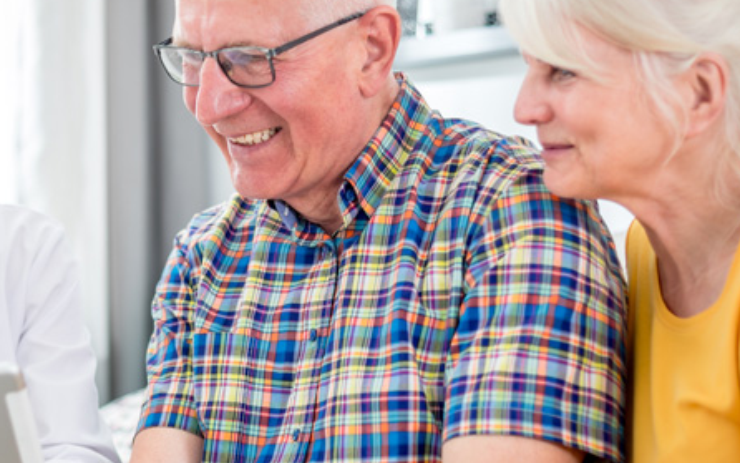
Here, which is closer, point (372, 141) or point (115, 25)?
point (372, 141)

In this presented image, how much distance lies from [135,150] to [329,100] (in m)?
2.28

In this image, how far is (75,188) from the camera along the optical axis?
11.3 ft

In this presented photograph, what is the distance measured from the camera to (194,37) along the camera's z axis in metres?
1.44

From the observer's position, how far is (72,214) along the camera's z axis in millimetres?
3446

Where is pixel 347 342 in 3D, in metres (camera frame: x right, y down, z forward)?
(-0.03, 0.13, 1.36)

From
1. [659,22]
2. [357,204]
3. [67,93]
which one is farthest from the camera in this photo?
[67,93]

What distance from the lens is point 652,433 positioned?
1187mm

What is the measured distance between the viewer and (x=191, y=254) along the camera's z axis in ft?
5.02

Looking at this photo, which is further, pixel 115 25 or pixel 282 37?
pixel 115 25

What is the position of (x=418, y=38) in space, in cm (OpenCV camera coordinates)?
(12, -49, 300)

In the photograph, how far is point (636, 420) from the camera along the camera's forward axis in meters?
1.22

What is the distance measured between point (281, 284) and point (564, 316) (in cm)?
40

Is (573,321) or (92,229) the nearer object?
(573,321)

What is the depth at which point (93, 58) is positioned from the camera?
11.6 ft

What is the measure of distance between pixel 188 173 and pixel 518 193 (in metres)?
2.54

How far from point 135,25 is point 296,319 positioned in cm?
239

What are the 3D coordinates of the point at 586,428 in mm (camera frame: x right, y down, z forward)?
(213, 195, 1167)

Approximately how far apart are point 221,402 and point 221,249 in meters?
0.22

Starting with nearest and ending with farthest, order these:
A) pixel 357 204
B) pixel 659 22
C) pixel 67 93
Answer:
pixel 659 22 → pixel 357 204 → pixel 67 93

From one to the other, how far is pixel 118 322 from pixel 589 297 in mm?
2596

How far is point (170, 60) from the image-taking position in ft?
5.01

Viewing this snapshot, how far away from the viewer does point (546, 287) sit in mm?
1216
